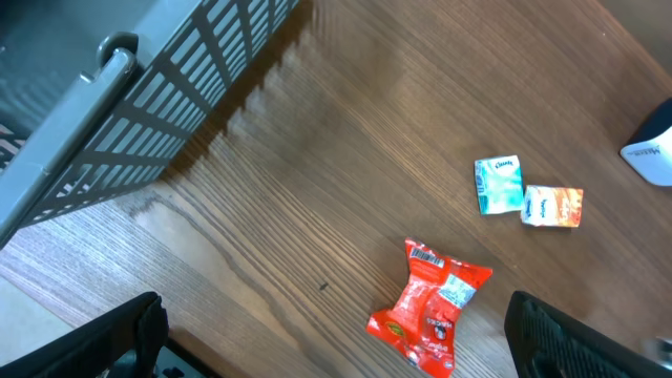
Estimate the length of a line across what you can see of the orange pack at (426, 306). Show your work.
Physical span ≈ 13.8 cm
Endpoints: (406, 357), (446, 257)
Span in pixels = √((446 - 406)² + (357 - 257)²) = 108 px
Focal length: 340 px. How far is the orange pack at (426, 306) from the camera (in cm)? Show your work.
Distance = focal length · physical span / span in pixels = 340 · 13.8 / 108 = 43.4 cm
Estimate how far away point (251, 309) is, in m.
0.430
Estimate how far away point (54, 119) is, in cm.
16.3
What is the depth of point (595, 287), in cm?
48.9
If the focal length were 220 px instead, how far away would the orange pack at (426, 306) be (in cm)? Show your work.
Distance = focal length · physical span / span in pixels = 220 · 13.8 / 108 = 28.1 cm
